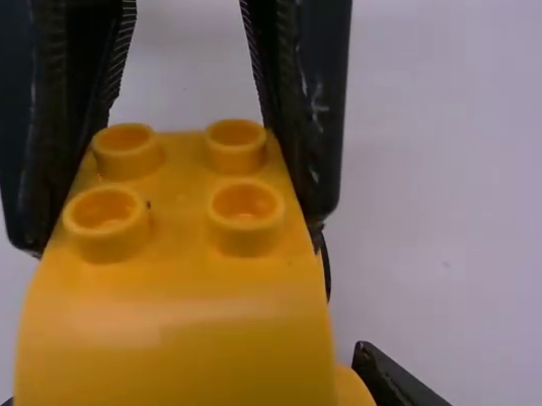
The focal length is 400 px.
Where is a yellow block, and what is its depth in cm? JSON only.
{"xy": [174, 342], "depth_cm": 4.9}
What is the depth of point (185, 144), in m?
0.071
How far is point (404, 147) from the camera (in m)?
0.158
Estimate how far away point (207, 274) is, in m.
0.053
